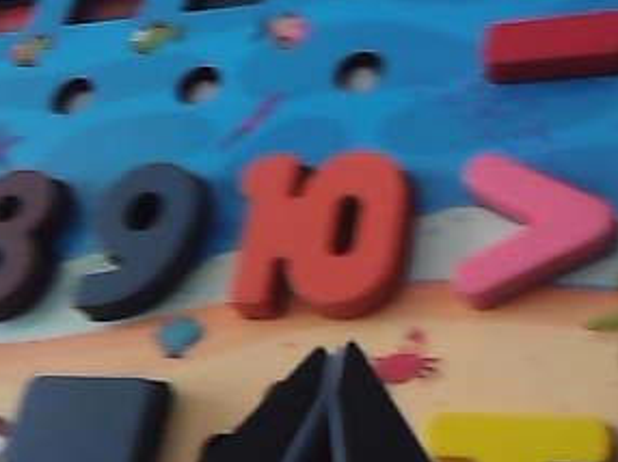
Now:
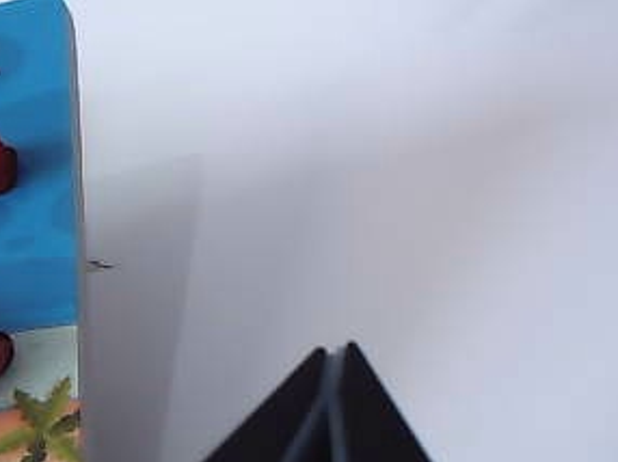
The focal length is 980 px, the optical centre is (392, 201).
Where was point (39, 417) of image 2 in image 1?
out of view
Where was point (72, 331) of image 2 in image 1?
out of view
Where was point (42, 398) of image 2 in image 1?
out of view
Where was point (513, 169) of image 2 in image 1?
out of view
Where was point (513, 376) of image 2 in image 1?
out of view
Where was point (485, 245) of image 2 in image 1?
out of view
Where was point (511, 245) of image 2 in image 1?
out of view
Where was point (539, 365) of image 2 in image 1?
out of view
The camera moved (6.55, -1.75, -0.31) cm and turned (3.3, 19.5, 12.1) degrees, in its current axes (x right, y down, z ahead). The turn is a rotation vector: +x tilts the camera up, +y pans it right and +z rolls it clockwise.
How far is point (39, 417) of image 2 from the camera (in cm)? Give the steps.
In image 1: out of view, so can't triangulate
Depth by eye ~ 22.1 cm
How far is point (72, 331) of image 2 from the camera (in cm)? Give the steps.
In image 1: out of view, so can't triangulate
Depth by eye ~ 23.2 cm
